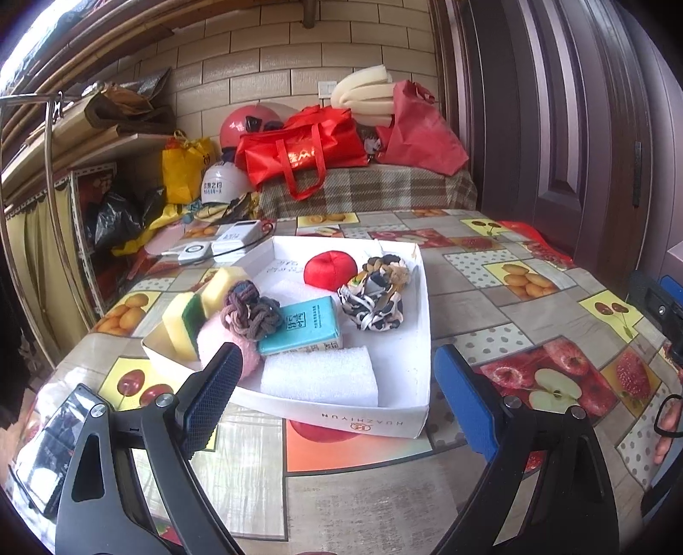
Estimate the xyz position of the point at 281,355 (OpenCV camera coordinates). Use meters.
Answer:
(-0.047, 0.064, 0.212)

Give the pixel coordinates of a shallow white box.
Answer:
[416,294]

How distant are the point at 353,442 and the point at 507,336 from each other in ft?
0.675

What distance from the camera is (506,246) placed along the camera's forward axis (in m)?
0.472

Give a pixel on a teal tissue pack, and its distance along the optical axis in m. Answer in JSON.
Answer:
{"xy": [301, 326], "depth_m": 0.223}

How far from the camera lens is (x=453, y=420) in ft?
0.550

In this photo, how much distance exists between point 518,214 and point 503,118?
376 millimetres

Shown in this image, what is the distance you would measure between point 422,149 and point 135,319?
2.781 ft

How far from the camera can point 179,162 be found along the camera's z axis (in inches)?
29.22

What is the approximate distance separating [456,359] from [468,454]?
0.368ft

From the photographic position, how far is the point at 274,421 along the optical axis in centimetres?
17.6

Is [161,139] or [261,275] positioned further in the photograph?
[161,139]

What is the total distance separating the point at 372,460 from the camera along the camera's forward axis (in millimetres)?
146

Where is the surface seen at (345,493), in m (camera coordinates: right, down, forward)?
(0.005, 0.135, 0.125)

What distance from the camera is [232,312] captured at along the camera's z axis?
19.3 centimetres

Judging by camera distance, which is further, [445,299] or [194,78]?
[194,78]

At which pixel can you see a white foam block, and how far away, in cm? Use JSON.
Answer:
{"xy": [320, 375], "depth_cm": 19.2}

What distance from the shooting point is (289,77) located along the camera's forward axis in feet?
2.869

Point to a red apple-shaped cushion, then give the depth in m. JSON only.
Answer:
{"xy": [331, 269], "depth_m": 0.308}

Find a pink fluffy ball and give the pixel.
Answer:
(214, 342)

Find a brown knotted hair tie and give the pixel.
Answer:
(252,311)

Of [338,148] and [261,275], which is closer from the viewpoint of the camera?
[261,275]

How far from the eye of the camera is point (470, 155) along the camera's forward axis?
82.0 centimetres
